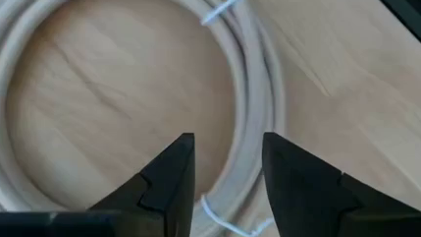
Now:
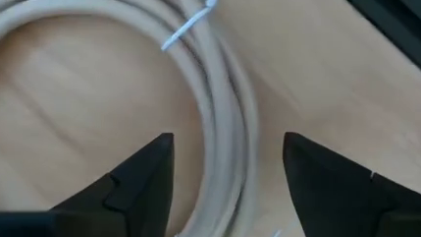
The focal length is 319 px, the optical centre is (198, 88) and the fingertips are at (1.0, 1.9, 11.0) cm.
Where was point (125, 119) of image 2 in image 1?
[165, 89]
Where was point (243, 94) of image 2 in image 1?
[275, 75]
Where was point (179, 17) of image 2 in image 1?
out of view
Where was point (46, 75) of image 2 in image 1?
[93, 44]
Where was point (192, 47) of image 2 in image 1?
[231, 23]
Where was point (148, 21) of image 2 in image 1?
out of view
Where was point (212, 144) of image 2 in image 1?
[242, 118]
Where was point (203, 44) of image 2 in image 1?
[241, 22]
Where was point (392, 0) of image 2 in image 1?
out of view
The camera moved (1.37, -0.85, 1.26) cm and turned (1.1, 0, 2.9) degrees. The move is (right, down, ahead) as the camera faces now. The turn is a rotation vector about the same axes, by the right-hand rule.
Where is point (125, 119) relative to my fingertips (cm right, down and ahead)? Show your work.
In image 1: (165, 89)
Lens distortion: small
Corrected for the turn = (165, 89) rotated by (-1.1, 0, -2.9) degrees = (165, 97)
Shift in x = 165 - 125 = 40 px
Pixels from centre = 165 - 198 = -33 px
Depth = (focal length * move right - pixels from centre * move ahead) / shift = (319 * 1.37 - (-33) * 1.26) / 40 = (437.03 - (-41.58)) / 40 = 478.61 / 40 = 12.0 cm
Right of the camera = (x - centre x) * depth / focal length = (125 - 198) * 12.0 / 319 = -2.7 cm
Down from the camera = (y - centre y) * depth / focal length = (119 - 88) * 12.0 / 319 = 1.2 cm
Offset = (right, down, depth) - fingertips = (-2.7, 1.2, 12.0) - (1.0, 1.9, 11.0) = (-3.7, -0.7, 1.0) cm
Between the fingers? maybe
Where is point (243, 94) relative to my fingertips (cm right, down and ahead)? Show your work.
In image 1: (275, 75)
Lens distortion: small
Corrected for the turn = (275, 75) rotated by (-1.1, 0, -2.9) degrees = (274, 77)
Shift in x = 274 - 243 = 31 px
Pixels from centre = 274 - 198 = 76 px
Depth = (focal length * move right - pixels from centre * move ahead) / shift = (319 * 1.37 - 76 * 1.26) / 31 = (437.03 - 95.76) / 31 = 341.27 / 31 = 11.0 cm
Right of the camera = (x - centre x) * depth / focal length = (243 - 198) * 11.0 / 319 = 1.6 cm
Down from the camera = (y - centre y) * depth / focal length = (94 - 88) * 11.0 / 319 = 0.2 cm
Offset = (right, down, depth) - fingertips = (1.6, 0.2, 11.0) - (1.0, 1.9, 11.0) = (0.6, -1.7, 0.0) cm
Between the fingers? maybe
